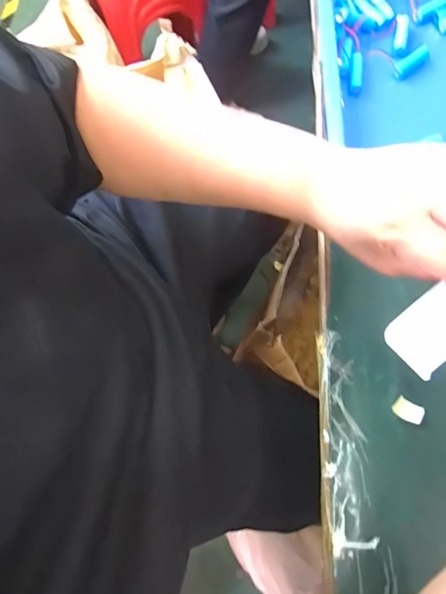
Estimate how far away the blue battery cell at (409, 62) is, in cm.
45.9
